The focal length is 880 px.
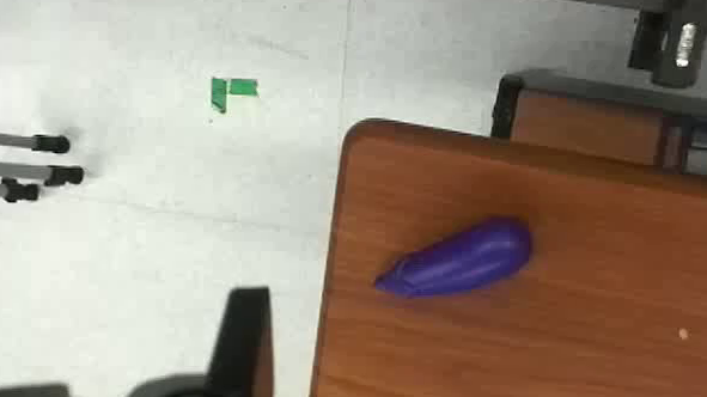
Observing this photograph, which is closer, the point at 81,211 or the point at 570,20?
the point at 570,20

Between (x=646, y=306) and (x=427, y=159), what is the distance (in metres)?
0.14

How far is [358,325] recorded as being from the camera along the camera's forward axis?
508 mm

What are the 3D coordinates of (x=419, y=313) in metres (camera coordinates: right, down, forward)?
(0.037, 0.066, 0.496)

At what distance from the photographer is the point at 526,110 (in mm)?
1053

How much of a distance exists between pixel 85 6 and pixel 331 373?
1032mm

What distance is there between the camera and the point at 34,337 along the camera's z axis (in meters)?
1.57

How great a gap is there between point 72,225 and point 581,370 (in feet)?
3.86

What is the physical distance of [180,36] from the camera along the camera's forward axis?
4.425 feet

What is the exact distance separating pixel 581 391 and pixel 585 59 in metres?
0.79

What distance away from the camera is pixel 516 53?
3.990 feet

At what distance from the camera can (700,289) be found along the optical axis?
452mm

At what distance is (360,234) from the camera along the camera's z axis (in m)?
0.49

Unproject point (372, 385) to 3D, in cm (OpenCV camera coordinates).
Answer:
(1.1, 11.1, 51.5)

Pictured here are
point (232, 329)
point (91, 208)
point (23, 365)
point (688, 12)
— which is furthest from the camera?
point (23, 365)

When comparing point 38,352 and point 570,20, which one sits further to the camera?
point 38,352

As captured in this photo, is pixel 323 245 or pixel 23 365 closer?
pixel 323 245

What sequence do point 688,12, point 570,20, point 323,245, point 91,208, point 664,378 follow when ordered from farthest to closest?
1. point 91,208
2. point 323,245
3. point 570,20
4. point 664,378
5. point 688,12

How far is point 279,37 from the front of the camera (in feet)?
4.29

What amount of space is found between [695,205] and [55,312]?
1.32 metres

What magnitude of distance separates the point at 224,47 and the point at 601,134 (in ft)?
1.95

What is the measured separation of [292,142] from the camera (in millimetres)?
1342

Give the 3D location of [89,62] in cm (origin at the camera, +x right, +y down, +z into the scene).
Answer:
(-42.0, -21.5, 140.4)
